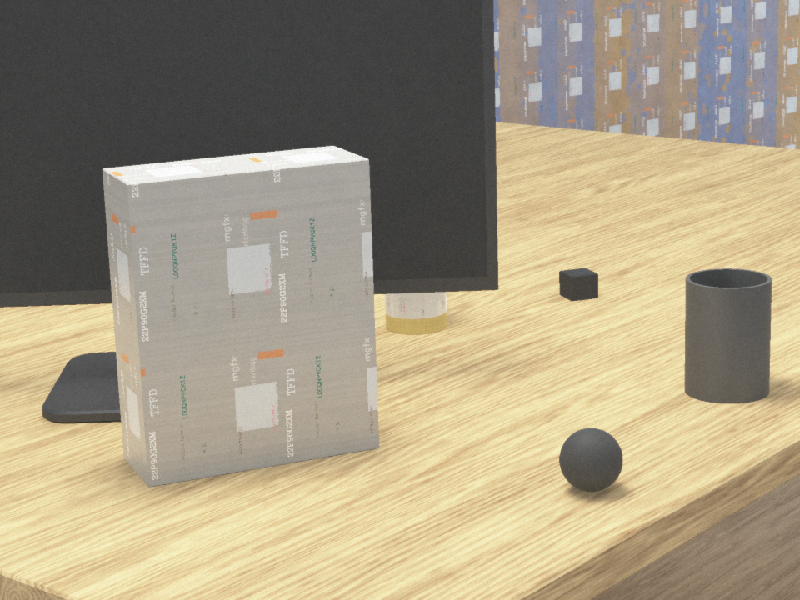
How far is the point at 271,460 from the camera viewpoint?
124.7 cm

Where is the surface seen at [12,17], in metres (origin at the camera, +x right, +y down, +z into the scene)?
(-0.300, -0.219, 1.358)

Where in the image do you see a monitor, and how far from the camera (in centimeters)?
[233, 102], 137.8 centimeters

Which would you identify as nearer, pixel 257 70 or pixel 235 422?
pixel 235 422

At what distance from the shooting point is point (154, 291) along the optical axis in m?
1.185

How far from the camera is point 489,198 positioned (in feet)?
4.598

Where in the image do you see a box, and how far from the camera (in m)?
(242, 311), 1.213 m

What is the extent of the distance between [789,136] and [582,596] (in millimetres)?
5298

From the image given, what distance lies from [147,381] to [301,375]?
112 millimetres

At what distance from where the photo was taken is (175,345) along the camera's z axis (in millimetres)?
1199

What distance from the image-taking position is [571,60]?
547.6 centimetres

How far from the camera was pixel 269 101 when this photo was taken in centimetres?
137.8

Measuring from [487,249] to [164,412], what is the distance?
0.332 meters

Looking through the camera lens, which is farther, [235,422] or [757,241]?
[757,241]

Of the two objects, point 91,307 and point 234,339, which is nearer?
point 234,339

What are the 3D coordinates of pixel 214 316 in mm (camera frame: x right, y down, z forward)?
(-128, 11, 1206)

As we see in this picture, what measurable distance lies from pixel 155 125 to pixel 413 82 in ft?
0.677

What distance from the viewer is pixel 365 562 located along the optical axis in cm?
107.6

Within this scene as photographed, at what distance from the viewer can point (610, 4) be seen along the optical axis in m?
5.533
